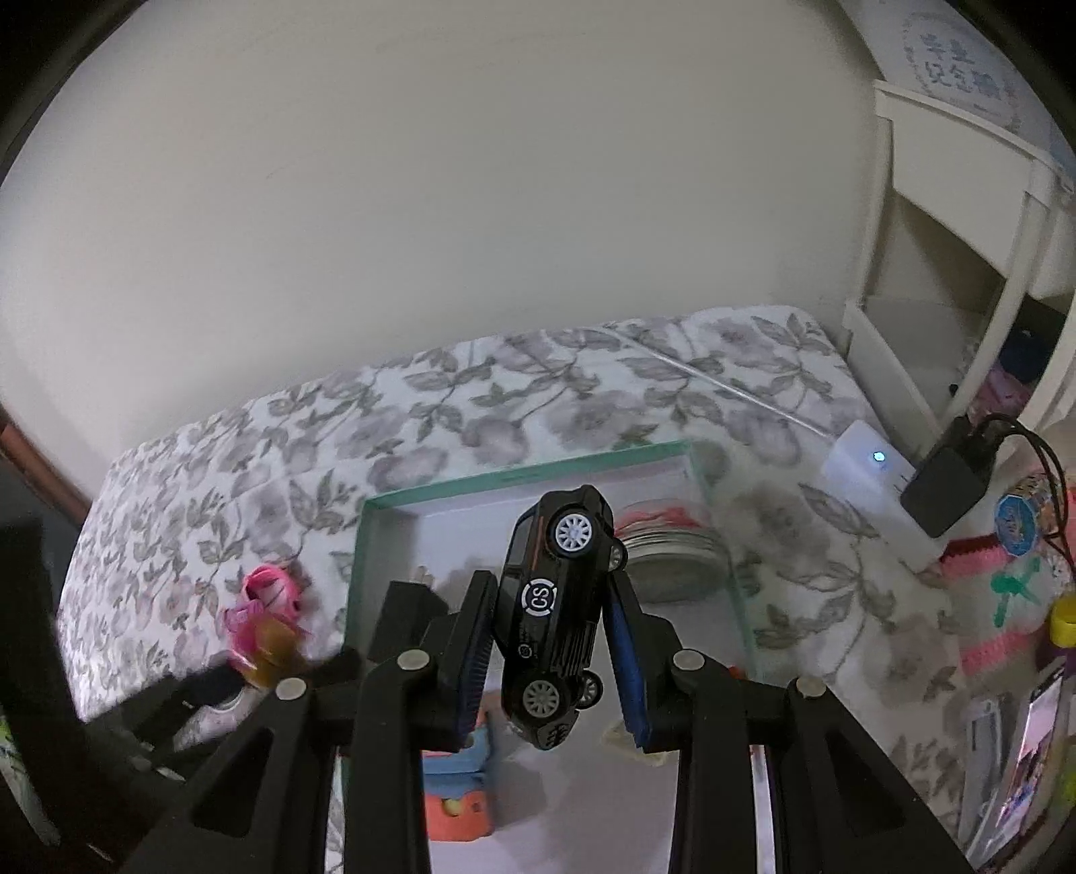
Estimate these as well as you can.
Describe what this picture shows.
A gripper holds a black toy car above a shallow green-rimmed tray of small items on a floral-patterned surface, with a plain wall behind and a white power strip to the right.
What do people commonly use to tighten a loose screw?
A screwdriver
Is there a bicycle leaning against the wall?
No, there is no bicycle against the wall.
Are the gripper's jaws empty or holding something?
The jaws are closed around an object, so they are holding something.
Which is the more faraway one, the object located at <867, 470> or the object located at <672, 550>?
the object located at <867, 470>
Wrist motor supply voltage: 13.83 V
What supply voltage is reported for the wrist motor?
The wrist motor supply voltage is 13.83 V.
